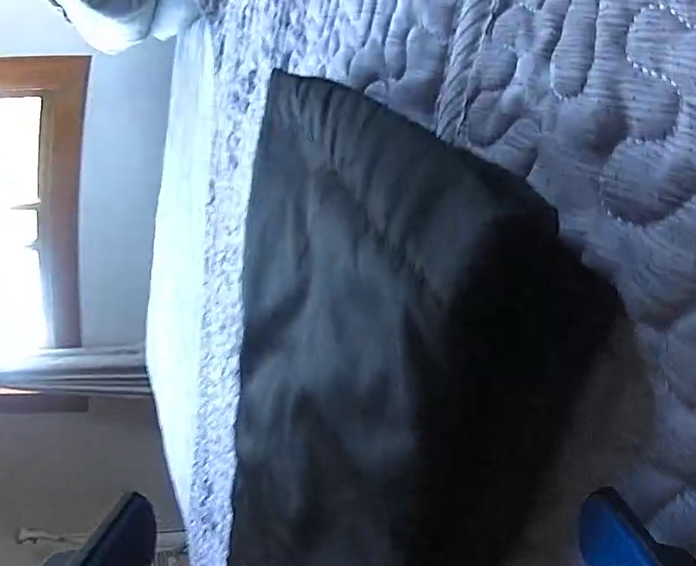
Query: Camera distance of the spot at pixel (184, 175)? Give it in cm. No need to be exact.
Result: 110 centimetres
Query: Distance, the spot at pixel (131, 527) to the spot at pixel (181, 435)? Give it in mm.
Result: 1105 millimetres
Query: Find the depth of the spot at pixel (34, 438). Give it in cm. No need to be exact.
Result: 229 centimetres
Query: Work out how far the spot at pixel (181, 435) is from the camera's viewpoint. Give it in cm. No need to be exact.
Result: 111 centimetres
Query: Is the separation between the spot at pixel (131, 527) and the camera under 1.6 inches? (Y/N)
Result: N
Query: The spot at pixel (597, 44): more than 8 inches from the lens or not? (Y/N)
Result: N
